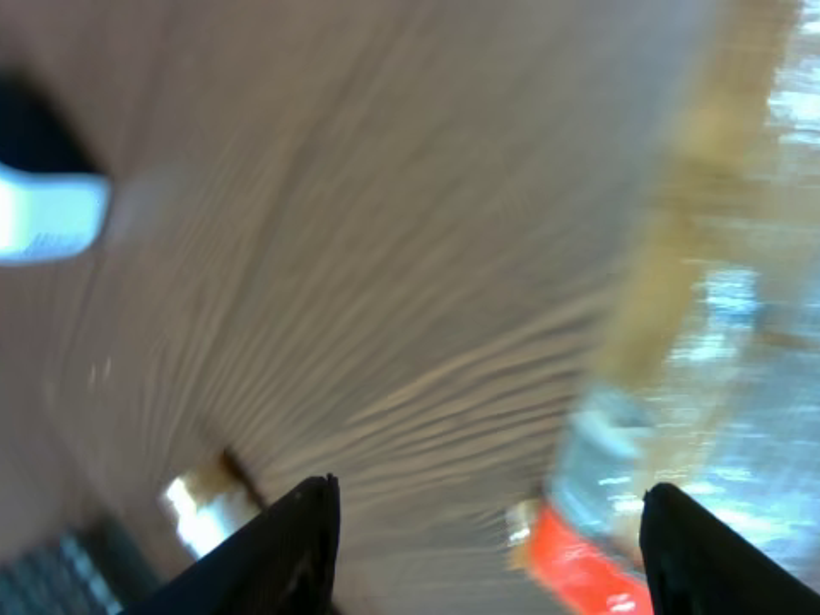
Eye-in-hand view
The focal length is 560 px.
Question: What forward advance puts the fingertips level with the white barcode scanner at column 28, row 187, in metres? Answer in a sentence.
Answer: Along the tool axis, the white barcode scanner at column 28, row 187 sits beyond the tool tip by 0.265 m.

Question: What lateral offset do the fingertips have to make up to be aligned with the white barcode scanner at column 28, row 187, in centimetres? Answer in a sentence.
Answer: Centering the tool tip on the white barcode scanner at column 28, row 187 calls for a sideways translation of 28.9 cm left.

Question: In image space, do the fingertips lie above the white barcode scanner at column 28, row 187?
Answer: No.

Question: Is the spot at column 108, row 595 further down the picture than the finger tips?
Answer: Yes.

